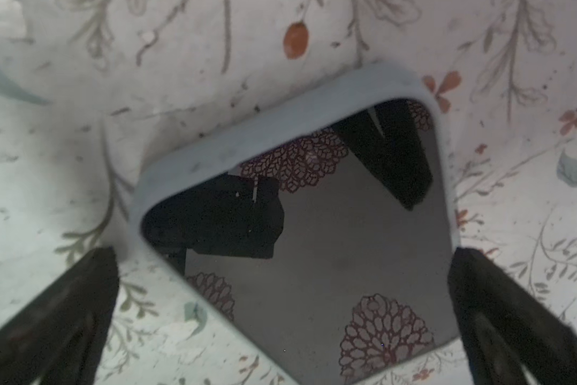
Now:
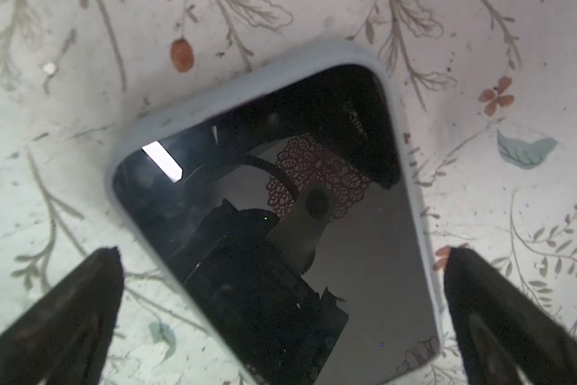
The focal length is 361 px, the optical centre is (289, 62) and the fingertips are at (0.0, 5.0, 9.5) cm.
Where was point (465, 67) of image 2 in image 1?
[560, 86]
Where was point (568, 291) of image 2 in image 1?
[562, 292]
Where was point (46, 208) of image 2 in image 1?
[107, 187]
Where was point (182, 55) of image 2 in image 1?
[296, 41]
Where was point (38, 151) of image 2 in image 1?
[113, 127]
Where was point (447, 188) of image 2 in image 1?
[499, 198]
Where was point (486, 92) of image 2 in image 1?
[569, 112]
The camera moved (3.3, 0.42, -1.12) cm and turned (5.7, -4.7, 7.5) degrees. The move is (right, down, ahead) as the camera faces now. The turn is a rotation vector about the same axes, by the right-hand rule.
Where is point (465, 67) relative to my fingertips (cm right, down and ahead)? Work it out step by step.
Same point in image 1: (560, 86)
Lens distortion: small
Corrected for the turn = (560, 86) rotated by (-5.7, 4.7, -7.5) degrees = (615, 85)
Shift in x = 615 - 465 = 150 px
Pixels from centre = 615 - 289 = 326 px
Depth = (focal length * move right - pixels from centre * move ahead) / shift = (361 * 3.3 - 326 * (-1.12)) / 150 = (1191.3 - (-365.12)) / 150 = 1556.42 / 150 = 10.4 cm
Right of the camera = (x - centre x) * depth / focal length = (465 - 289) * 10.4 / 361 = 5.1 cm
Down from the camera = (y - centre y) * depth / focal length = (67 - 62) * 10.4 / 361 = 0.1 cm
From the fingertips = (right, down, depth) - fingertips = (5.1, 0.1, 10.4) - (0.0, 5.0, 9.5) = (5.1, -4.9, 0.9) cm
Between the fingers? no
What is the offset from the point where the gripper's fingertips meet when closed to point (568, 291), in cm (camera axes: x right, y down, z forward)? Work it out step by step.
Same point in image 1: (562, 292)
Lens distortion: small
Corrected for the turn = (562, 292) rotated by (-5.7, 4.7, -7.5) degrees = (670, 320)
Shift in x = 670 - 568 = 102 px
Pixels from centre = 670 - 289 = 381 px
Depth = (focal length * move right - pixels from centre * move ahead) / shift = (361 * 3.3 - 381 * (-1.12)) / 102 = (1191.3 - (-426.72)) / 102 = 1618.02 / 102 = 15.9 cm
Right of the camera ≈ 12.4 cm
Down from the camera ≈ 9.5 cm
From the fingertips = (right, down, depth) - fingertips = (12.4, 9.5, 15.9) - (0.0, 5.0, 9.5) = (12.4, 4.5, 6.4) cm
Between the fingers? no
